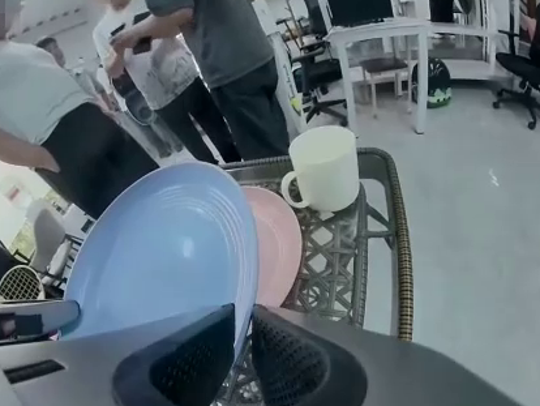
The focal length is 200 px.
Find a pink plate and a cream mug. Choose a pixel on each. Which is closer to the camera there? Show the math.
Pink plate: at (275, 246), depth ≈ 25.1 cm
Cream mug: at (325, 169), depth ≈ 21.1 cm
Depths: 21.1 < 25.1
Closer: cream mug
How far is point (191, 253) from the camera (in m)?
0.162
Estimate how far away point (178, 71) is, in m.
0.945
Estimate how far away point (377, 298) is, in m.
0.182
